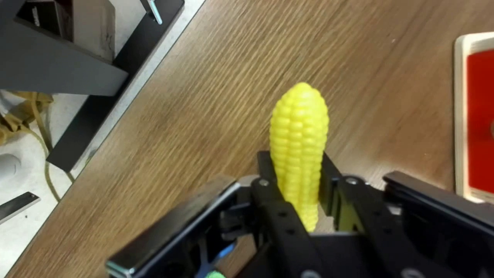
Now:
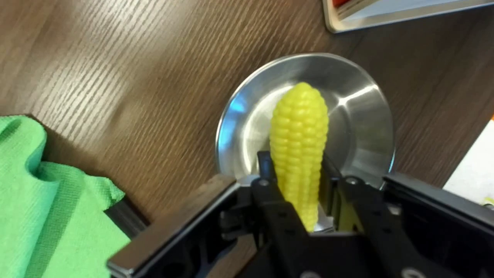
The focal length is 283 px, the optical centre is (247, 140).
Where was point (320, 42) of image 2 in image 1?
hidden
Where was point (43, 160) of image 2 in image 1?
out of view
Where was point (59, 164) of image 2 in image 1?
out of view
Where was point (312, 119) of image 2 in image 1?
moved
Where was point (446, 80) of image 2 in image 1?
out of view
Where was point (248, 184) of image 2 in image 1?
on the gripper
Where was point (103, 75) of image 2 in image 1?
hidden
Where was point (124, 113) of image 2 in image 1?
hidden
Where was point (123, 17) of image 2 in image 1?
hidden
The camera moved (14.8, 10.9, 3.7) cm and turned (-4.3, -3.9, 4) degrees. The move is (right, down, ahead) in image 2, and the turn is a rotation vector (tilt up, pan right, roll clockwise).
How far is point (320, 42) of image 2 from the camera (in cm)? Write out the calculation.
Same point in image 1: hidden, so can't triangulate
Depth ≈ 22.5 cm
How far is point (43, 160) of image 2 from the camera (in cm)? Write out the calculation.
Same point in image 1: out of view, so can't triangulate
Depth ≈ 21.4 cm
